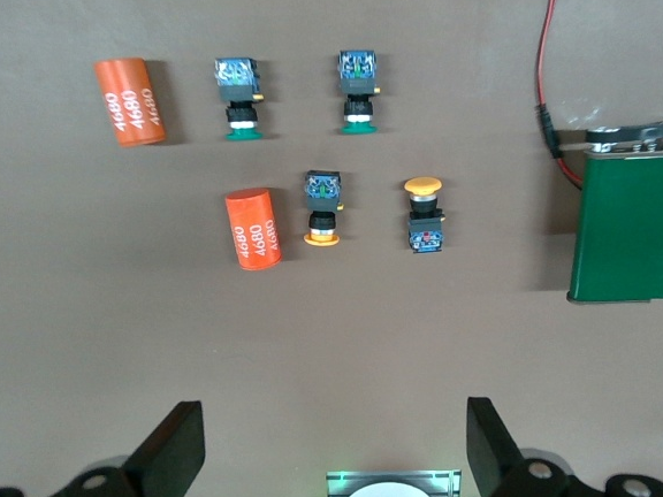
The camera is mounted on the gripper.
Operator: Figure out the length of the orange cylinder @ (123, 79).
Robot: 79mm
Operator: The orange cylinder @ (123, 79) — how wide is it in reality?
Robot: 43mm
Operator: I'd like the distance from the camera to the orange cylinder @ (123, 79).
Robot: 417mm
